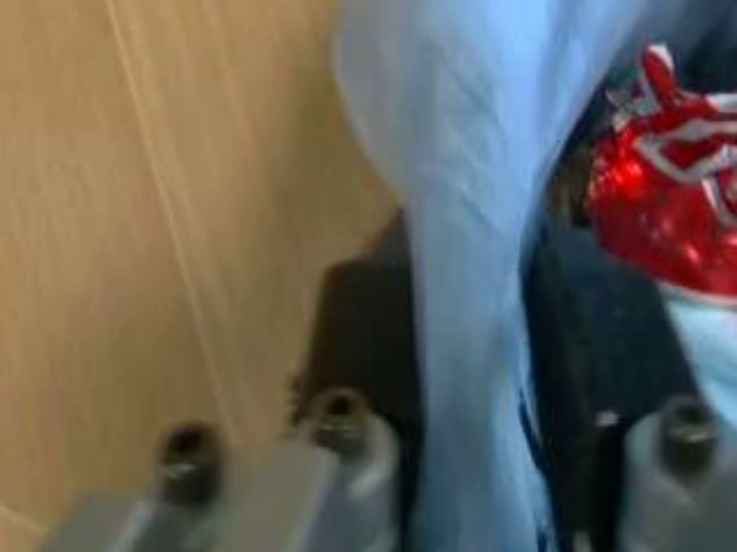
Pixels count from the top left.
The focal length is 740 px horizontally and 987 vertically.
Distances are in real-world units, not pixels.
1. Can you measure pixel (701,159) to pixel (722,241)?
18 mm.
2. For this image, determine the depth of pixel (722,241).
152 mm.
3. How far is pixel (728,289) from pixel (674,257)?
12 mm.
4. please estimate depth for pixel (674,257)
159 mm.
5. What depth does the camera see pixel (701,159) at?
163 mm.
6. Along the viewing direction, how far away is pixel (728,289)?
153 mm.
